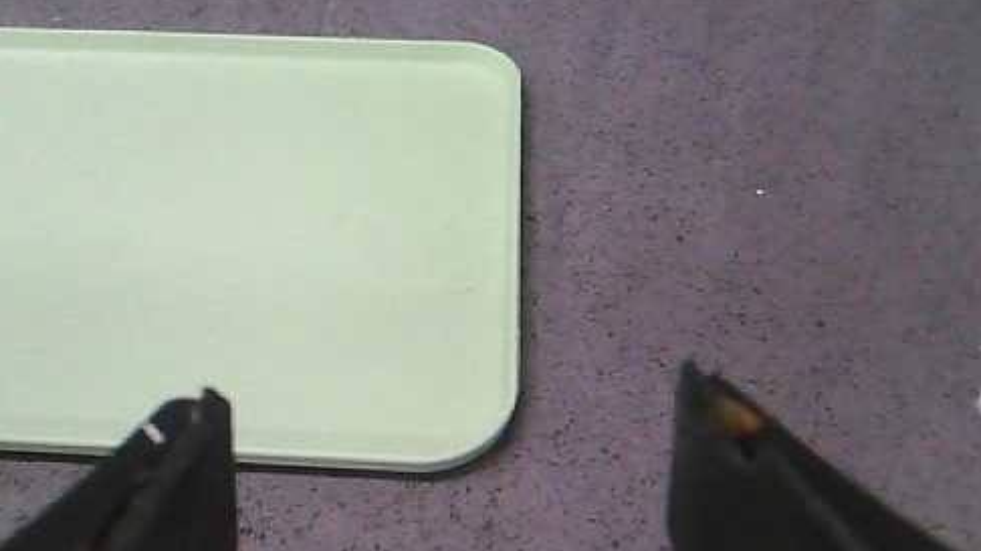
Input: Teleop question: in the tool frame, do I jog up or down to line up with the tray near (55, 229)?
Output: down
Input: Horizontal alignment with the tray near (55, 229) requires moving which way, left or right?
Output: left
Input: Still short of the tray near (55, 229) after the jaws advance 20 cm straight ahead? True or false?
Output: true
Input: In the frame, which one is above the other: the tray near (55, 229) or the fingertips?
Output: the tray near (55, 229)
